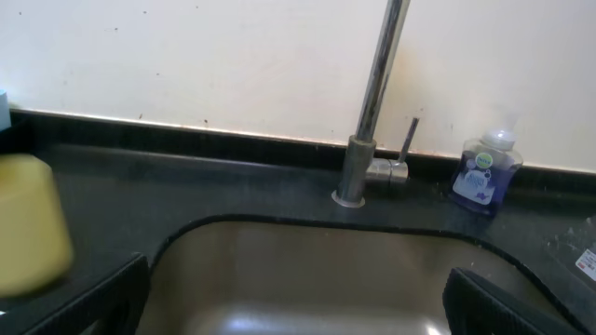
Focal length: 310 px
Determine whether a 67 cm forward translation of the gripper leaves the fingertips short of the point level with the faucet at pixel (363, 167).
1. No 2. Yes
1.
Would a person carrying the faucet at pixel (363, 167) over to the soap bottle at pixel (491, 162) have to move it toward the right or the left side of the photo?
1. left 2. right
2.
